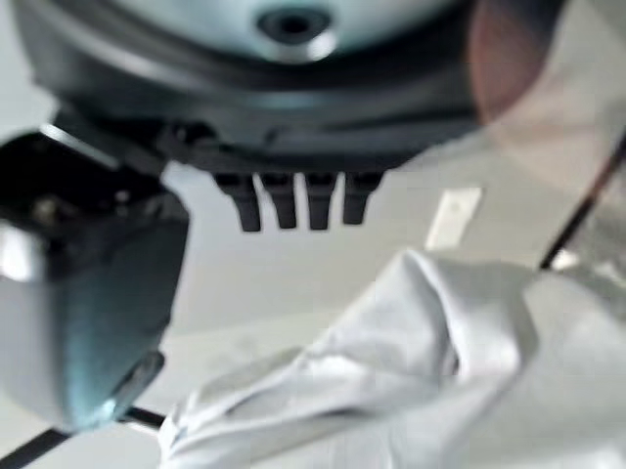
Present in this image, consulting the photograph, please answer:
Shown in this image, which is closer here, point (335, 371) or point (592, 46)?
point (335, 371)

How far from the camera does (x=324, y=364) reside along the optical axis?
14.4cm

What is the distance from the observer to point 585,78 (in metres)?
0.46

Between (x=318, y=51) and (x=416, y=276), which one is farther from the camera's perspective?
(x=416, y=276)

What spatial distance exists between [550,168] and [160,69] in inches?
27.82

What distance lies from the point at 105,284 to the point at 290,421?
0.10 metres

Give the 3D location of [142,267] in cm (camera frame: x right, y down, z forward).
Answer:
(-4.4, 0.6, 7.6)

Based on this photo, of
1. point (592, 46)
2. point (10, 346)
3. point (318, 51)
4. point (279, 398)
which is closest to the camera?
point (318, 51)

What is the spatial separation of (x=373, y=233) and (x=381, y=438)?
0.49m

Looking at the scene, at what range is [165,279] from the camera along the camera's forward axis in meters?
0.09

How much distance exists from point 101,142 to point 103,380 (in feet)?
0.24

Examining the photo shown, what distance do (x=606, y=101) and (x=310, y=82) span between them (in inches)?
27.50

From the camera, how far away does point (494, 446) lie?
0.11 m

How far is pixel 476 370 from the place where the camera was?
0.429ft

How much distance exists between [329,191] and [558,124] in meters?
0.59

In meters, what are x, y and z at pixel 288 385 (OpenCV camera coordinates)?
(-0.012, 0.068, 0.143)

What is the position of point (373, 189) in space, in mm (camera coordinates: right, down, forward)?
(25, -23, 121)

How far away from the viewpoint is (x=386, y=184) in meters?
0.53

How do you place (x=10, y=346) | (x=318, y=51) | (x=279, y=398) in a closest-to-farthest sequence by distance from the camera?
(x=318, y=51)
(x=10, y=346)
(x=279, y=398)

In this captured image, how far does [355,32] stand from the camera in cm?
4.1

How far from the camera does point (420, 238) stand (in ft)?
2.05

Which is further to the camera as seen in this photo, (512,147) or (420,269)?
(512,147)

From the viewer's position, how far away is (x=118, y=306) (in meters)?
0.08
